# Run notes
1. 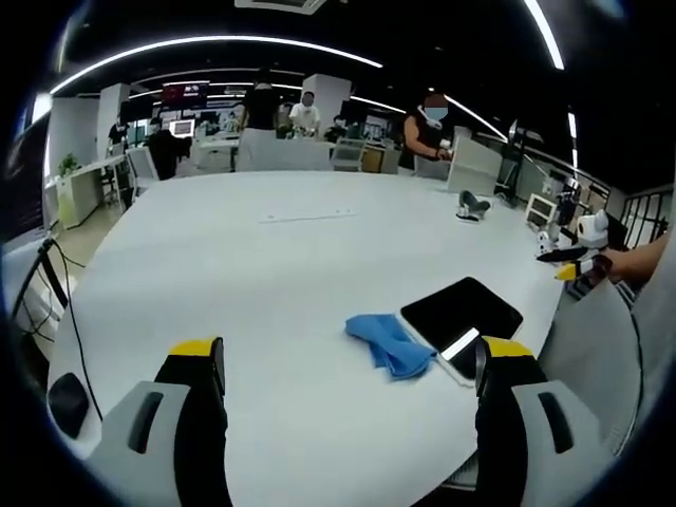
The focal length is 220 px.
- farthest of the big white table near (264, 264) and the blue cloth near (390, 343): The big white table.
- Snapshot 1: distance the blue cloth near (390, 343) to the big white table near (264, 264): 10.5 inches.
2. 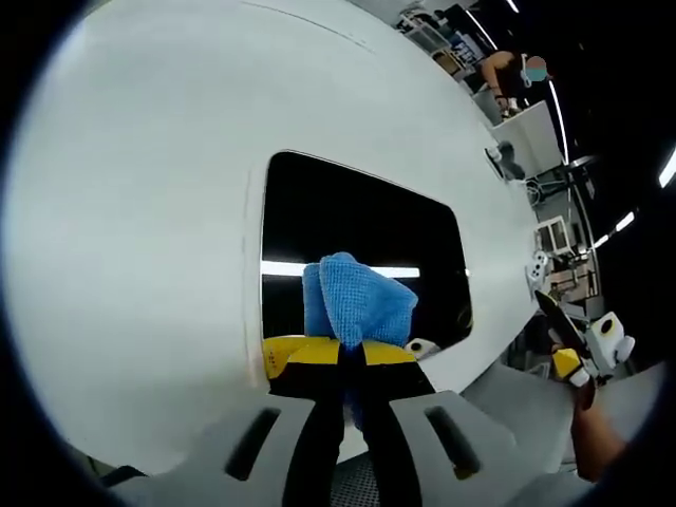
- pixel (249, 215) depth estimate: 5.1 inches.
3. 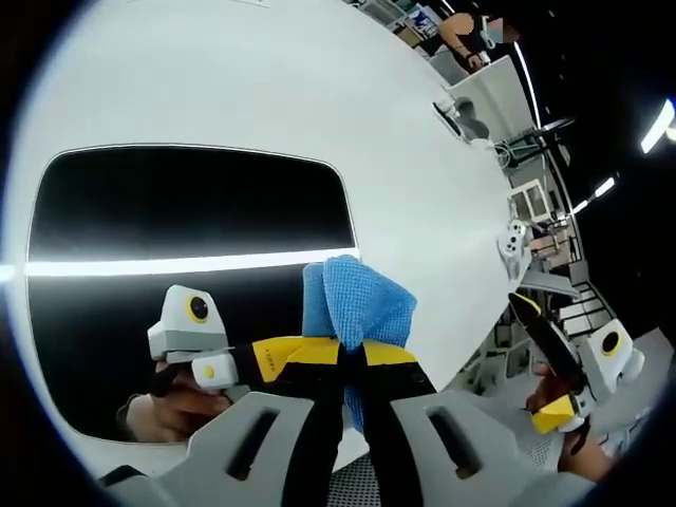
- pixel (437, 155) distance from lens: 13.3 inches.
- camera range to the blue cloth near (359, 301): 4.7 inches.
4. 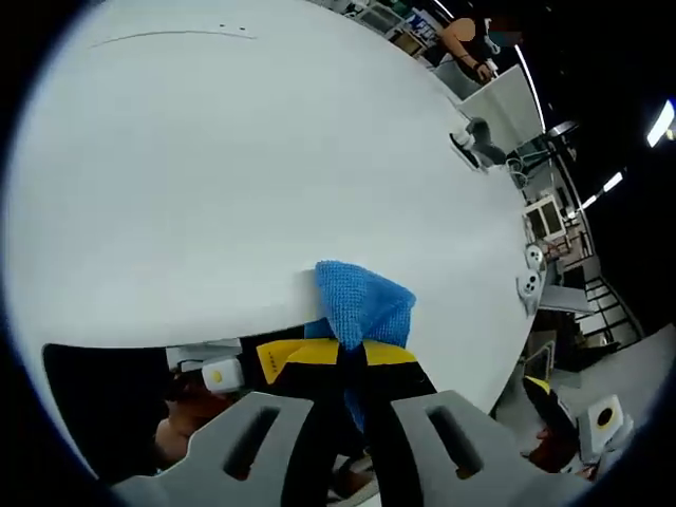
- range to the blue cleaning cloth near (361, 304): 4.8 inches.
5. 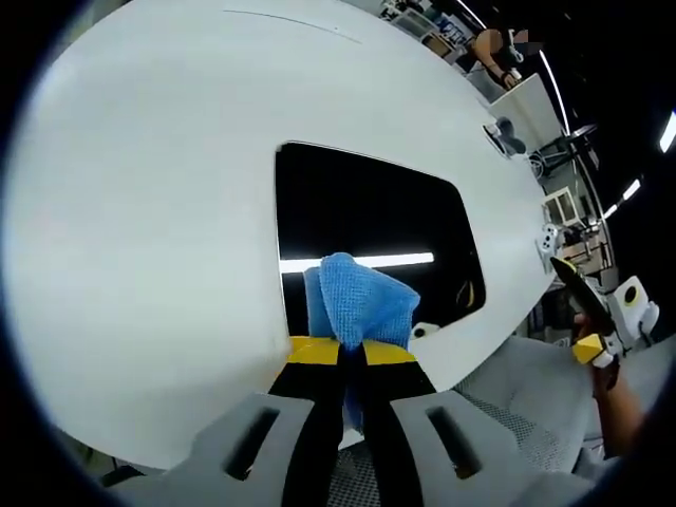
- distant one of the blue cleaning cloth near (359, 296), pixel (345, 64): Pixel (345, 64).
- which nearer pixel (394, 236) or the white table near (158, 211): The white table near (158, 211).
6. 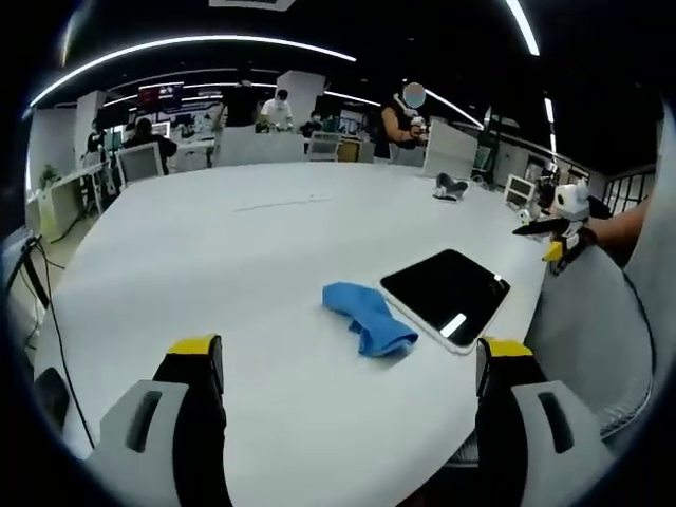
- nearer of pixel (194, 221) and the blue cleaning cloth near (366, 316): The blue cleaning cloth near (366, 316).
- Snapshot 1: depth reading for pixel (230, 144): 83.0 inches.
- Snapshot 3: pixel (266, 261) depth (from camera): 4.8 inches.
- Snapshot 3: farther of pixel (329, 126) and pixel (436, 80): Pixel (436, 80).
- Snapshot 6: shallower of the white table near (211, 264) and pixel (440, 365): Pixel (440, 365).
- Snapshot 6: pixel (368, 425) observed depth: 6.0 inches.
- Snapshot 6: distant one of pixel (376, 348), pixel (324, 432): Pixel (376, 348).
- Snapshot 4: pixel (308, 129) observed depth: 7.2 inches.
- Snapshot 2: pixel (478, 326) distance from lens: 9.8 inches.
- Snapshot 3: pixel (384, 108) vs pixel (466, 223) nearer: Pixel (384, 108).
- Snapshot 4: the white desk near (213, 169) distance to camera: 4.9 inches.
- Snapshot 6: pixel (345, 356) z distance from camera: 8.6 inches.
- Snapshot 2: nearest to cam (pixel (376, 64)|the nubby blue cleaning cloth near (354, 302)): The nubby blue cleaning cloth near (354, 302).
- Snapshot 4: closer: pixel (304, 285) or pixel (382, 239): Pixel (304, 285).
